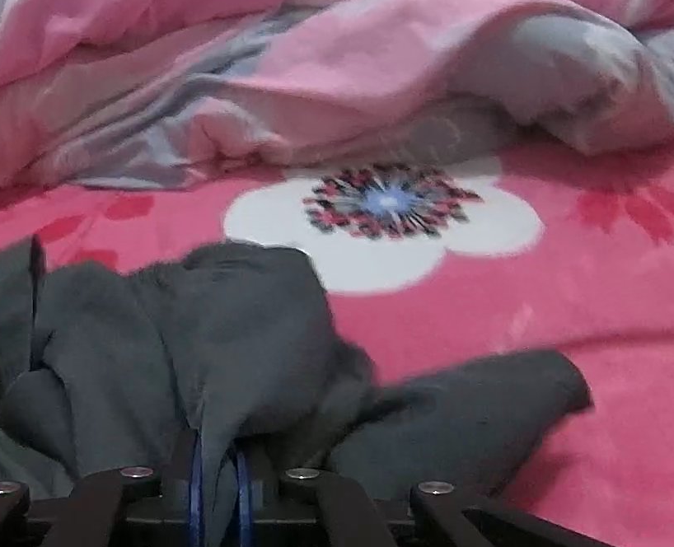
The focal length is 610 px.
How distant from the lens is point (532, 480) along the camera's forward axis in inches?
9.07

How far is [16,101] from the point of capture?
0.507 meters

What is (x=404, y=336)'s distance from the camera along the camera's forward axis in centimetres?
33.2

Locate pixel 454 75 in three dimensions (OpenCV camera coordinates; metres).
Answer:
(0.100, -0.161, 0.486)

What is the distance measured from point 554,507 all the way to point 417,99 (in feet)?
1.140

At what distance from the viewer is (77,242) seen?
471 mm

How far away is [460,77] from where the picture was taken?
485 millimetres

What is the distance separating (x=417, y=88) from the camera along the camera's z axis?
0.471m

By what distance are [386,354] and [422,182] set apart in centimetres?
22.1

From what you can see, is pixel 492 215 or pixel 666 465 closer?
pixel 666 465

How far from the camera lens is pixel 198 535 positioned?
8.8 centimetres

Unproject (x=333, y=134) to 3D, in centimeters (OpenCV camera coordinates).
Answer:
(-0.1, -11.5, 50.7)

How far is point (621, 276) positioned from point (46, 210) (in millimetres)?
478

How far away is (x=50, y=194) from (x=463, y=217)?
1.249 ft

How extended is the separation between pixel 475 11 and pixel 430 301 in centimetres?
24.4

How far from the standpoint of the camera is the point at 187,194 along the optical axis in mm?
527

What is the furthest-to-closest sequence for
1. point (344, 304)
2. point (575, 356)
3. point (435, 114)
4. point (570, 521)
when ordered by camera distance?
point (435, 114) > point (344, 304) > point (575, 356) > point (570, 521)

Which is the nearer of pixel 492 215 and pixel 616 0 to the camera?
pixel 492 215

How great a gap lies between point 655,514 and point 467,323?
15.6 centimetres

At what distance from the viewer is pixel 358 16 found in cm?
48.6

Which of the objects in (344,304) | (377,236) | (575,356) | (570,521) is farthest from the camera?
(377,236)

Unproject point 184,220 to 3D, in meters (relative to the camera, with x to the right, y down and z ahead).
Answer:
(-0.121, -0.043, 0.487)
